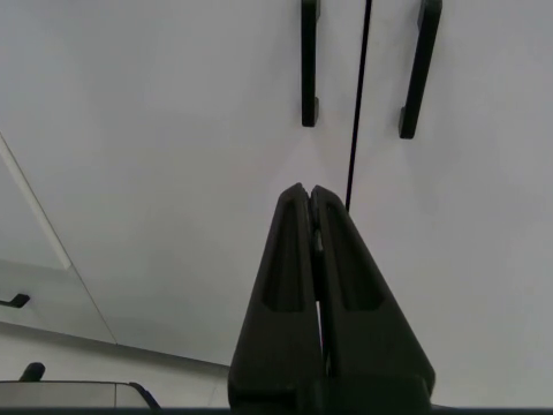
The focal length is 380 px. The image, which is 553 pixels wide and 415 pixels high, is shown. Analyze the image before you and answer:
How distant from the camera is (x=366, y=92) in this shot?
30.2 centimetres

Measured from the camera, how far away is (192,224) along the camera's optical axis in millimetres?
451

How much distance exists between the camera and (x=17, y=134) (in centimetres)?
40.8

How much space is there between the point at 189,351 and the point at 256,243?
1.050 feet

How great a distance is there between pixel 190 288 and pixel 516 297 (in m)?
0.416

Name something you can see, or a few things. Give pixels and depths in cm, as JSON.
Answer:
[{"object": "cabinet doors", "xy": [146, 150], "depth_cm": 39.1}]

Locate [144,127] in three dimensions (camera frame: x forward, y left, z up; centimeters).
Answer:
(37.3, 13.1, 7.9)

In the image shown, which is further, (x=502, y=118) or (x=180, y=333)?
(x=180, y=333)

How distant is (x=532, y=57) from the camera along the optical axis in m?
0.260

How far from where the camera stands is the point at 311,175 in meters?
0.375

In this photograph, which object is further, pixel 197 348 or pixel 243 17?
pixel 197 348

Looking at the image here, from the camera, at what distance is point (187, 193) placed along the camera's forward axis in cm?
42.1

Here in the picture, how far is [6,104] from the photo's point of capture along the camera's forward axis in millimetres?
384

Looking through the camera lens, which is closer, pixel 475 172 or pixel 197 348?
pixel 475 172

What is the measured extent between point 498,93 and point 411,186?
0.104 m

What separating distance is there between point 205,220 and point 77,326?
423mm

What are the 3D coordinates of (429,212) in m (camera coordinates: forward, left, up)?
(0.364, -0.149, -0.006)

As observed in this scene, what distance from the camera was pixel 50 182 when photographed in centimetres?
44.9
